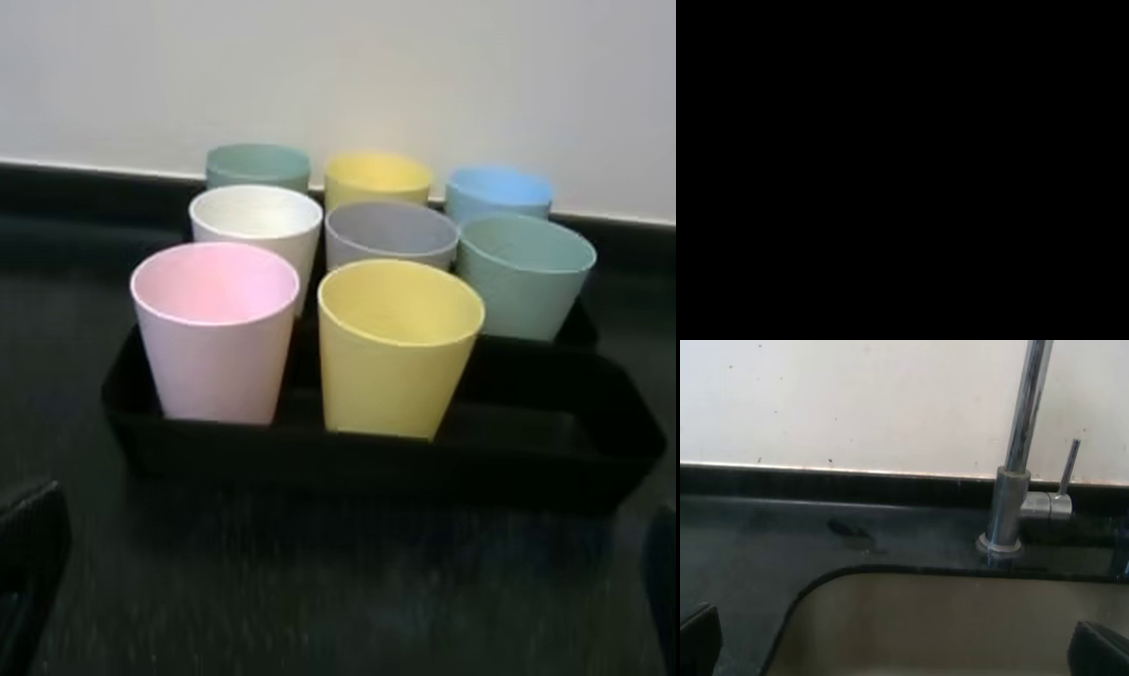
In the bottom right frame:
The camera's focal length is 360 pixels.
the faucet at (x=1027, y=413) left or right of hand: Right
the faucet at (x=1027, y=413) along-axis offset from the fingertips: 30 cm
